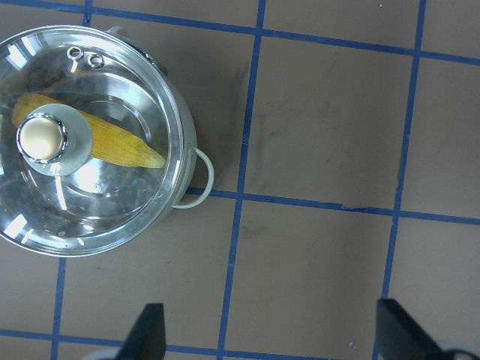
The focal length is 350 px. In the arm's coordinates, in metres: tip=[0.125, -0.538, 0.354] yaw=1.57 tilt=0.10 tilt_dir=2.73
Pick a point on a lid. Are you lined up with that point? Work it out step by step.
Lid: pixel (113, 203)
Spot straight below the gripper: (241, 219)
Offset right in the image ≈ -0.160 m
Offset up in the image ≈ 0.032 m
Image right, in the arm's axes = (cos(yaw), sin(yaw)) = (cos(1.57), sin(1.57)) = (0.001, 1.000)
Image up, in the arm's axes = (-sin(yaw), cos(yaw)) = (-1.000, 0.001)
Move = offset right × image right + offset up × image up = -0.160 × (0.001, 1.000) + 0.032 × (-1.000, 0.001) = (-0.032, -0.160) m
New position = tip + move = (0.125, -0.538) + (-0.032, -0.160) = (0.093, -0.698) m
Length of the move = √((-0.032)² + (-0.160)²) = 0.163 m
Lined up (within 0.02 m)? 0.163 ≥ 0.02, so no
